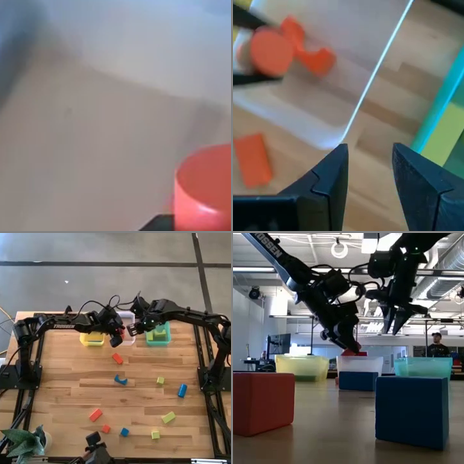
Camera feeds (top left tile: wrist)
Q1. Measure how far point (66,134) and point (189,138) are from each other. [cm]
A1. around 5.2 cm

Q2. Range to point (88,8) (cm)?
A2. around 19.5 cm

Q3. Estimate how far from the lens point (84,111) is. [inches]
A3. around 8.5 in

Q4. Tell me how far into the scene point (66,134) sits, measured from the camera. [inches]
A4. around 8.4 in

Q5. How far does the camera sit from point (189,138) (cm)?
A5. around 20.1 cm

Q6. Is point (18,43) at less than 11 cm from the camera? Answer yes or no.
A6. no

